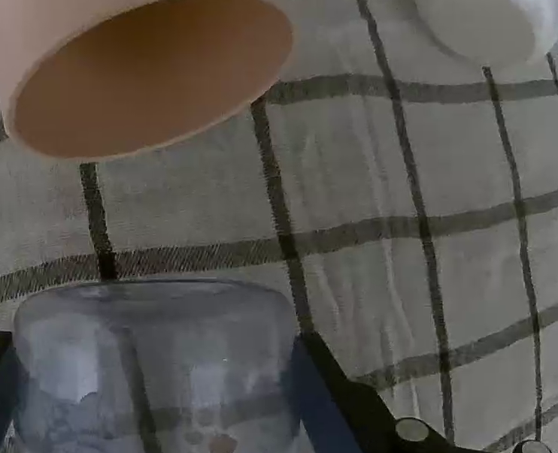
Query: Which is nearer in depth, the surface at (168, 246) or the surface at (45, 441)?
Result: It's the surface at (45, 441).
Query: In terms of depth, which comes first from the camera: the surface at (469, 191) or the surface at (118, 52)?
Result: That's the surface at (118, 52).
Query: Guess how far the surface at (389, 427) is from the lens. I need it in mm.
Result: Close to 83 millimeters.
Query: The surface at (220, 402) and the surface at (498, 140): which one is nearer to the camera?
Result: The surface at (220, 402), it seems.
